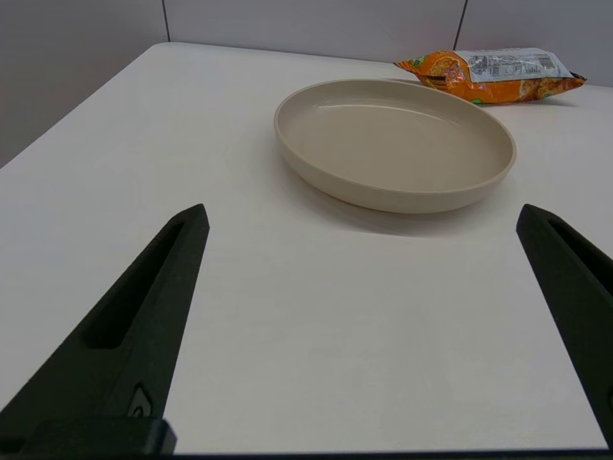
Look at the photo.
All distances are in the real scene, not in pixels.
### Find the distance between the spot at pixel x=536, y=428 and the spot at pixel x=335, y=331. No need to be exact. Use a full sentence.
Going straight from the spot at pixel x=536, y=428 to the spot at pixel x=335, y=331 covers 11 centimetres.

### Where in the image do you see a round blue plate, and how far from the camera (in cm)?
There isn't a round blue plate in this view.

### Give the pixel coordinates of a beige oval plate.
x=393, y=144

